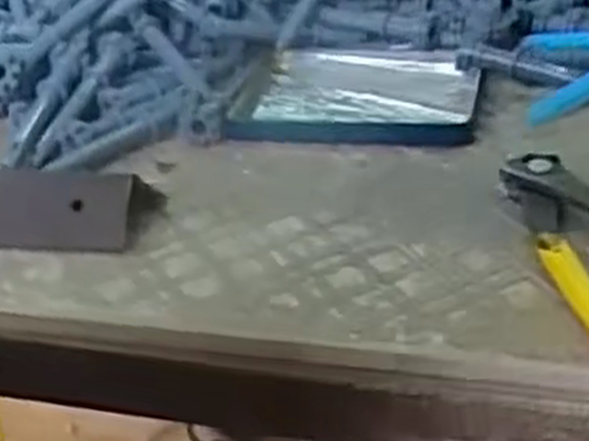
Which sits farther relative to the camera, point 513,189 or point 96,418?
point 96,418

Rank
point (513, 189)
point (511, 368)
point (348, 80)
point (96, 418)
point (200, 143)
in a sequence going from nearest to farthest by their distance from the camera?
point (511, 368), point (513, 189), point (200, 143), point (348, 80), point (96, 418)

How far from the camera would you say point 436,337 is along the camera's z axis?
36.4 cm

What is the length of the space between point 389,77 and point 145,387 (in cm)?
23.3

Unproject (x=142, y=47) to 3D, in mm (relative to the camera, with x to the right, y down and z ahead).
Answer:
(-84, -96, 565)

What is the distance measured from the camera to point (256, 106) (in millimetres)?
538

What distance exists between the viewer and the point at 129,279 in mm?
418

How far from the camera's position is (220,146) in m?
0.50

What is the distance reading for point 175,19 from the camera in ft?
1.92

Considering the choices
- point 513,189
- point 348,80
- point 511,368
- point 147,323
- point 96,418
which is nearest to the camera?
point 511,368

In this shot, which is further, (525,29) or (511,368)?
(525,29)

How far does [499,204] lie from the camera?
1.431 feet

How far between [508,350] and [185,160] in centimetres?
21.0

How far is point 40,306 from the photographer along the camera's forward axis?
16.12 inches

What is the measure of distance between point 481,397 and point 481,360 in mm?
22

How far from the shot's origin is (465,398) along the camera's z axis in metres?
0.37

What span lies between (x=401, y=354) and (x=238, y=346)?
2.54 inches

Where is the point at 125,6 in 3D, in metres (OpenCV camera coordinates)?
(-0.094, -0.119, 0.564)

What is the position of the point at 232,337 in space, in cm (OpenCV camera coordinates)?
(-2.3, 4.5, 38.1)

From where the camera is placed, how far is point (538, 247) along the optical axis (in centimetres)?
38.8

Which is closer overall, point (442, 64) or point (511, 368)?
point (511, 368)

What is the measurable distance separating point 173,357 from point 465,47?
24.1cm

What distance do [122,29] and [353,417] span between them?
0.28 m
